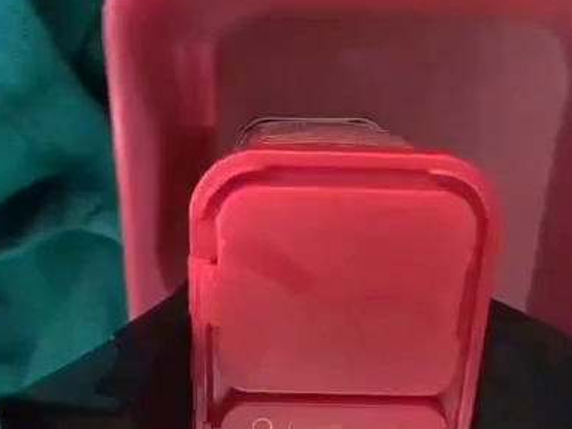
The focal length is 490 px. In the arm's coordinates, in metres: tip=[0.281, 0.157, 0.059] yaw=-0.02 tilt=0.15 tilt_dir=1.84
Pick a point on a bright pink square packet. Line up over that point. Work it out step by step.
Bright pink square packet: at (338, 310)
Going straight down, the gripper lands at: (319, 303)
Error right in the image ≈ 0.001 m
Error up in the image ≈ 0.011 m
Image right, in the arm's axes = (cos(yaw), sin(yaw)) = (cos(-0.02), sin(-0.02)) = (1.000, -0.020)
Image up, in the arm's axes = (-sin(yaw), cos(yaw)) = (0.020, 1.000)
Move = error right × image right + error up × image up = 0.001 × (1.000, -0.020) + 0.011 × (0.020, 1.000) = (0.001, 0.011) m
Target = tip + move = (0.281, 0.157) + (0.001, 0.011) = (0.282, 0.168) m
Length of the move = √(0.001² + 0.011²) = 0.011 m
Lined up already (within 0.02 m)? 0.011 < 0.02, so yes
